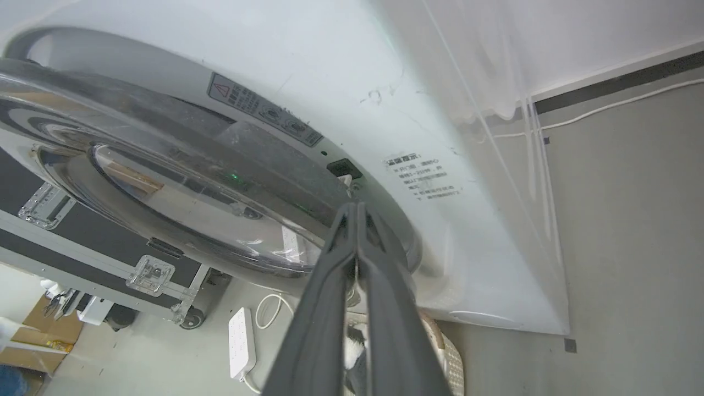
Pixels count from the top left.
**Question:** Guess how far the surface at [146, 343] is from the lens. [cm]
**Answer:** 146.7

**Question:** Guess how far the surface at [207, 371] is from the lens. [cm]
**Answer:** 99.2

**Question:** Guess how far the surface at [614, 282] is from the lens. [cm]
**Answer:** 43.0

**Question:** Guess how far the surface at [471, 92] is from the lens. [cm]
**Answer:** 15.0

